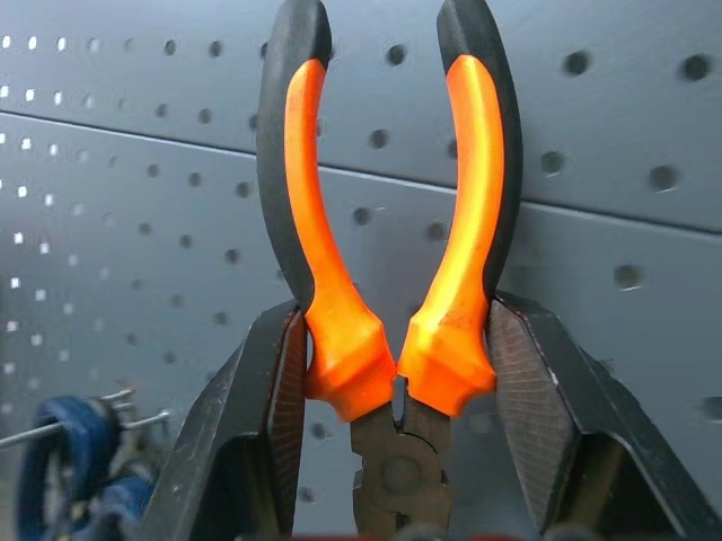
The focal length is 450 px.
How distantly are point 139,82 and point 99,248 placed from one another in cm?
7.7

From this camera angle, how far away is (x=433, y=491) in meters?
0.088

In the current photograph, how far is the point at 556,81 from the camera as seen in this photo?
4.73 inches

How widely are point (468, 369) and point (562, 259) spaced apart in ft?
0.177

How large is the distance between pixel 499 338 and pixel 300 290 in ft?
0.134

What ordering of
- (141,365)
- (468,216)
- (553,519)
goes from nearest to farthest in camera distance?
(553,519)
(468,216)
(141,365)

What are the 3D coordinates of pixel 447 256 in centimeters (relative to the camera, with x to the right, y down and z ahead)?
(1.9, -0.3, 9.1)

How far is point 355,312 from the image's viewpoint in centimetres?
8.8

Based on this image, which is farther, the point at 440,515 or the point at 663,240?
the point at 663,240

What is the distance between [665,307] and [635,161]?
0.038m

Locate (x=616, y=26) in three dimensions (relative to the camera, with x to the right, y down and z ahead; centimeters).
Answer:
(6.7, -6.3, 11.3)

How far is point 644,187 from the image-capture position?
0.114 metres

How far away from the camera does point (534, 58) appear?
0.399 feet

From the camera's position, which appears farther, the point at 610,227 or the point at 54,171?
the point at 54,171

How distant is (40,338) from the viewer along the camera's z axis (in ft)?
0.742

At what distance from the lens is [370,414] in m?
0.089

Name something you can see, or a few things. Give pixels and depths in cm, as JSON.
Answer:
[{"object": "pliers", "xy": [461, 248], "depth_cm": 8.7}]

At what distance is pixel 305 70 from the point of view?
0.275ft
